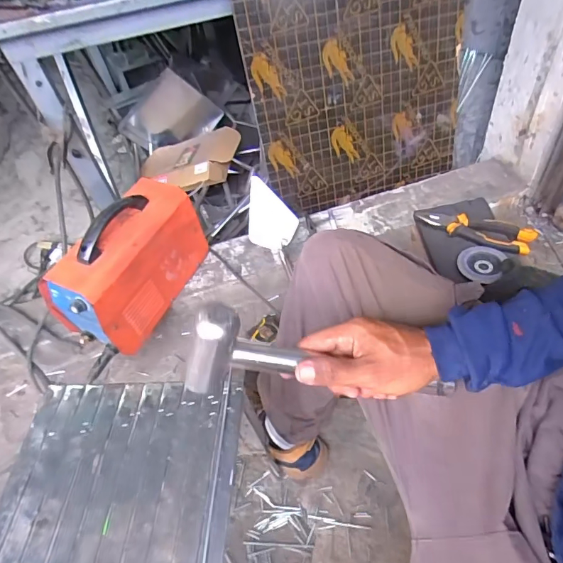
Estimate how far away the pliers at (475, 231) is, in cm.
73.6
